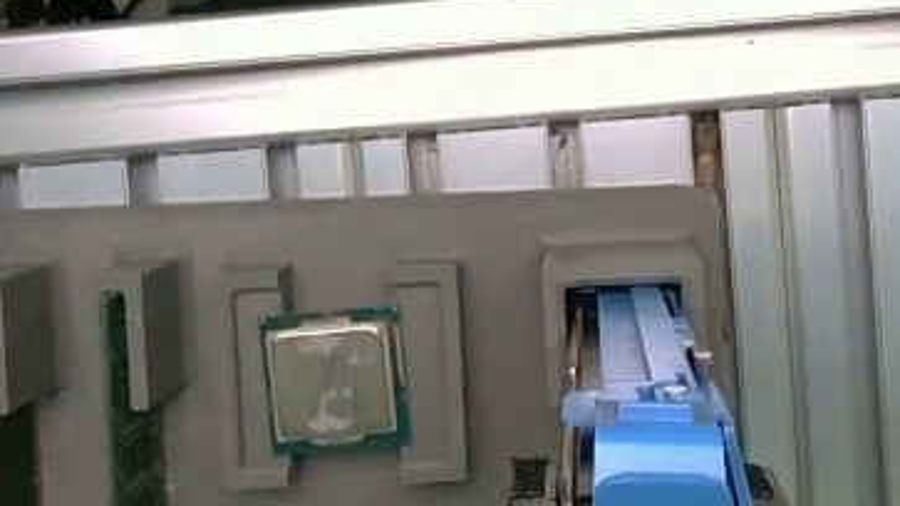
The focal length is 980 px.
Query: Estimate depth: the grey holder tray.
Result: Around 26.8 cm
Query: Where along the depth axis is the processor chip, counting from the camera?
Result: Around 25.8 cm
Query: Any idea how wide the processor chip is?
Result: Around 3.6 cm
Query: How far would I have to move to get from the disk at [665, 492] to the grey holder tray at [469, 229] in a straight line?
Result: Around 15.2 cm
